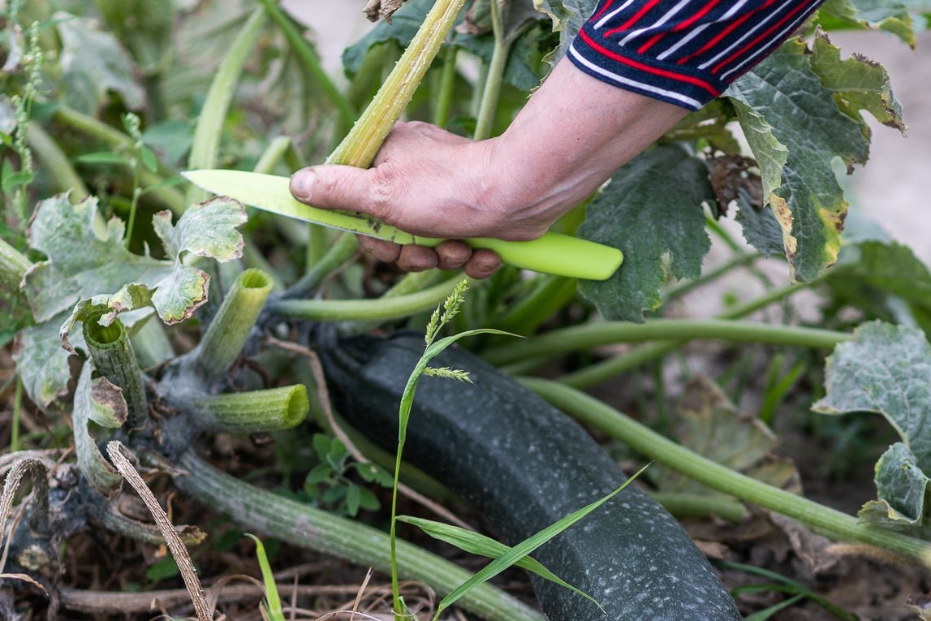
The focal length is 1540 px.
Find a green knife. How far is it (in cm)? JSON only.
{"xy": [355, 222], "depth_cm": 68.6}
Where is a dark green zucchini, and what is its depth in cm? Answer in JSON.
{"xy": [616, 557], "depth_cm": 70.3}
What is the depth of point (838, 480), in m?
0.922
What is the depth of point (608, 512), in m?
0.729
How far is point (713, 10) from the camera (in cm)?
60.1
